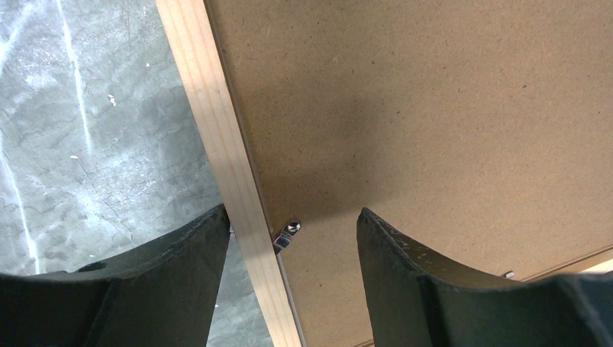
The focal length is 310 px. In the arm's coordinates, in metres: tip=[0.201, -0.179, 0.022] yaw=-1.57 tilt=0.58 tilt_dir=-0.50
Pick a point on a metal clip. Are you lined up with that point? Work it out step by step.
Metal clip: pixel (290, 229)
Spot straight below the gripper: (287, 201)
Error right in the picture ~ 0.001 m
Error up in the picture ~ -0.015 m
Picture right, in the arm's axes = (cos(yaw), sin(yaw)) = (cos(-1.57), sin(-1.57)) = (0.001, -1.000)
Picture up, in the arm's axes = (-sin(yaw), cos(yaw)) = (1.000, 0.001)
Move = error right * picture right + error up * picture up = 0.001 * (0.001, -1.000) + (-0.015) * (1.000, 0.001) = (-0.015, -0.001) m
Target = tip + move = (0.201, -0.179) + (-0.015, -0.001) = (0.186, -0.180) m
Length of the move = sqrt((-0.015)**2 + (-0.001)**2) = 0.015 m
Lined up (within 0.02 m)? 0.015 < 0.02, so yes
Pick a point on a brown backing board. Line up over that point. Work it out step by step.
Brown backing board: pixel (424, 108)
Spot straight below the gripper: (287, 201)
Error right in the picture ~ 0.071 m
Error up in the picture ~ 0.045 m
Picture right, in the arm's axes = (cos(yaw), sin(yaw)) = (cos(-1.57), sin(-1.57)) = (0.001, -1.000)
Picture up, in the arm's axes = (-sin(yaw), cos(yaw)) = (1.000, 0.001)
Move = error right * picture right + error up * picture up = 0.071 * (0.001, -1.000) + 0.045 * (1.000, 0.001) = (0.045, -0.071) m
Target = tip + move = (0.201, -0.179) + (0.045, -0.071) = (0.246, -0.250) m
Length of the move = sqrt(0.045**2 + (-0.071)**2) = 0.084 m
Lined up before moving (within 0.02 m)? 0.084 >= 0.02, so no
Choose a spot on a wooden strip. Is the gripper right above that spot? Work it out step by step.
Wooden strip: pixel (188, 29)
Spot straight below the gripper: (287, 201)
Error right in the picture ~ -0.038 m
Error up in the picture ~ 0.079 m
Picture right, in the arm's axes = (cos(yaw), sin(yaw)) = (cos(-1.57), sin(-1.57)) = (0.001, -1.000)
Picture up, in the arm's axes = (-sin(yaw), cos(yaw)) = (1.000, 0.001)
Move = error right * picture right + error up * picture up = -0.038 * (0.001, -1.000) + 0.079 * (1.000, 0.001) = (0.079, 0.038) m
Target = tip + move = (0.201, -0.179) + (0.079, 0.038) = (0.280, -0.141) m
Length of the move = sqrt(0.079**2 + 0.038**2) = 0.088 m
Lined up (within 0.02 m)? 0.088 >= 0.02, so no
